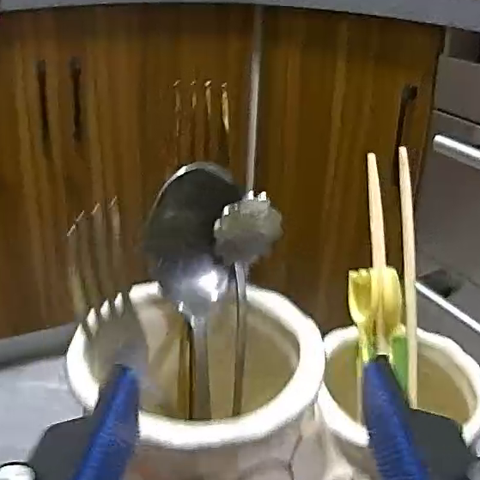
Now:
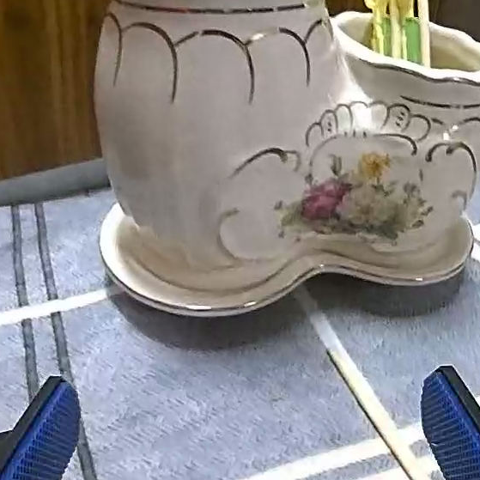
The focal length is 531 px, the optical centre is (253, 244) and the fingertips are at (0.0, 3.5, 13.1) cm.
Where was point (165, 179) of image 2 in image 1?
out of view
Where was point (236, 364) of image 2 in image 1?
out of view
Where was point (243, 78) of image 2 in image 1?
out of view
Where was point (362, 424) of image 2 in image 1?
out of view
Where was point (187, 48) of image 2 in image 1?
out of view
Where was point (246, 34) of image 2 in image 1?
[231, 474]
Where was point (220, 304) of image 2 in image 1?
out of view
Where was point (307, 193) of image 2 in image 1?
out of view
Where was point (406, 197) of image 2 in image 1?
out of view
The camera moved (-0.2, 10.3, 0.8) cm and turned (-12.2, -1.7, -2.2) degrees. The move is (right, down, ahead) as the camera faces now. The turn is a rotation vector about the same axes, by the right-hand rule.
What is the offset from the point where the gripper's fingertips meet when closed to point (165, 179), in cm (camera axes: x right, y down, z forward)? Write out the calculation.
Match in image 1: out of view, so can't triangulate
Depth by eye ≈ 18.1 cm
Right of the camera = (x − centre x) × depth ÷ focal length = (165 − 253) × 18.1 ÷ 531 = -3.0 cm
Down from the camera = (y − centre y) × depth ÷ focal length = (179 − 244) × 18.1 ÷ 531 = -2.2 cm
Offset = (right, down, depth) − fingertips = (-3.0, -2.2, 18.1) − (0.0, 3.5, 13.1) = (-3.0, -5.7, 5.0) cm
Between the fingers? no
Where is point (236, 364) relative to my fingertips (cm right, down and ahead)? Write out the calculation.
Match in image 1: out of view, so can't triangulate
Depth by eye ≈ 22.0 cm
Right of the camera = (x − centre x) × depth ÷ focal length = (236 − 253) × 22.0 ÷ 531 = -0.7 cm
Down from the camera = (y − centre y) × depth ÷ focal length = (364 − 244) × 22.0 ÷ 531 = 5.0 cm
Offset = (right, down, depth) − fingertips = (-0.7, 5.0, 22.0) − (0.0, 3.5, 13.1) = (-0.7, 1.5, 8.9) cm
Between the fingers? no
